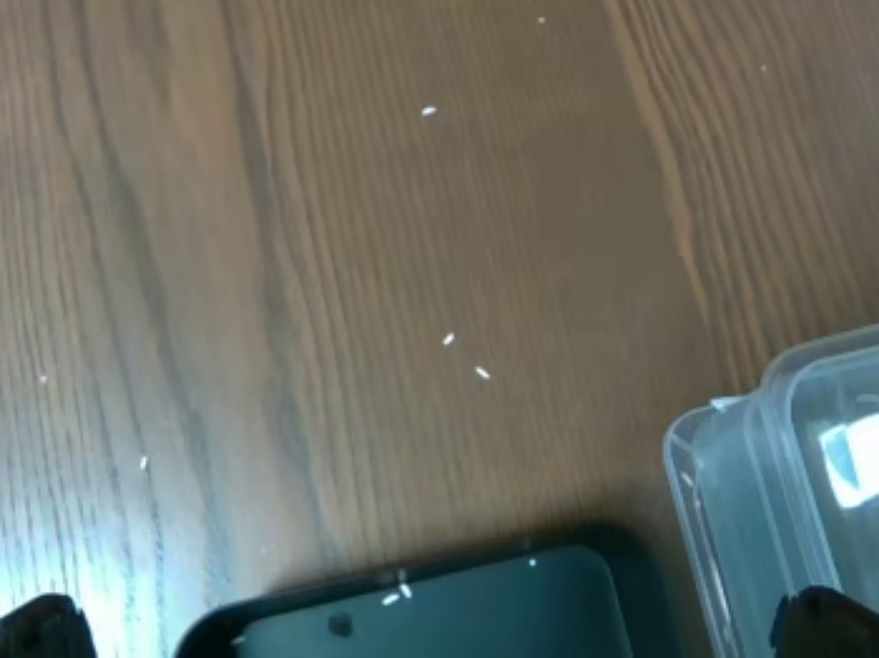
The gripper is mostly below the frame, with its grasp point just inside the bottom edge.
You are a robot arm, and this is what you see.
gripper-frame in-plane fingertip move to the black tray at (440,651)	0.5 centimeters right, 18.4 centimeters down
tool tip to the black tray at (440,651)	25.3 centimeters
